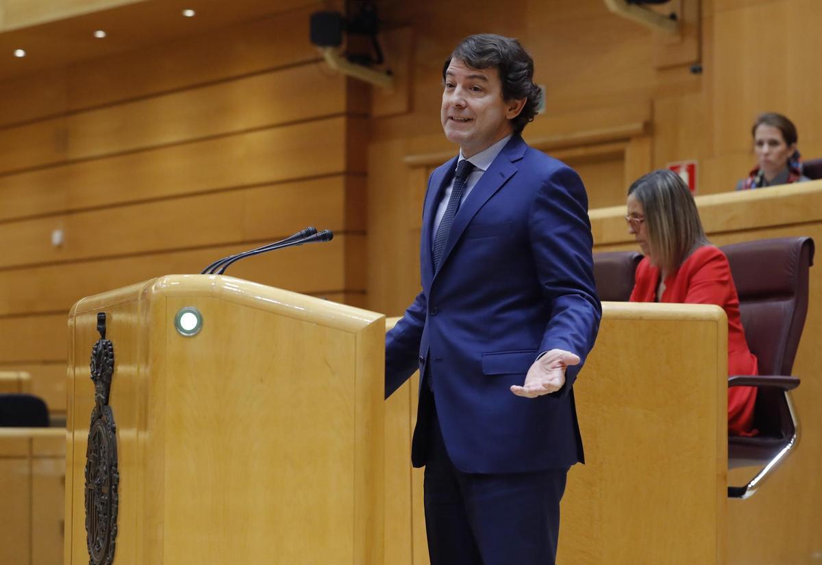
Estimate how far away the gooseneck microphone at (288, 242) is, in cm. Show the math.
Opposite edges: (200, 272), (332, 231)
True span parallel to the image plane ≈ 23.9 cm
Apparent span = sqrt((332 - 200)^2 + (272 - 231)^2) = 138 px
Focal length ≈ 2140 px
Distance = focal length * true span / apparent span = 2140 * 23.9 / 138 = 370.6 cm
